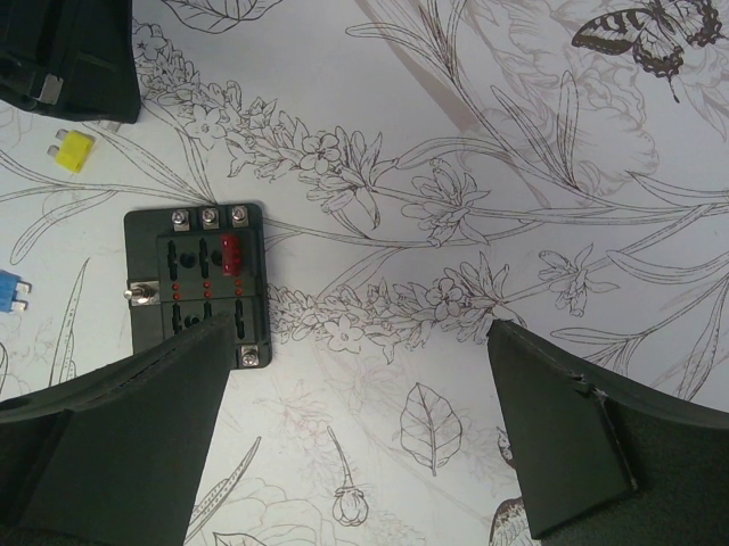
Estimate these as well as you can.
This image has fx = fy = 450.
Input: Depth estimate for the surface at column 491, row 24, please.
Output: 23.7 cm
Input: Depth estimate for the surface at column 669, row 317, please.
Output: 24.1 cm
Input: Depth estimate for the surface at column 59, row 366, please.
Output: 23.3 cm
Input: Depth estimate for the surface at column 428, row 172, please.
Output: 23.7 cm
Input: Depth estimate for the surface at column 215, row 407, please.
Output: 13.2 cm
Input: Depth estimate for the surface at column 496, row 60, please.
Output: 23.7 cm
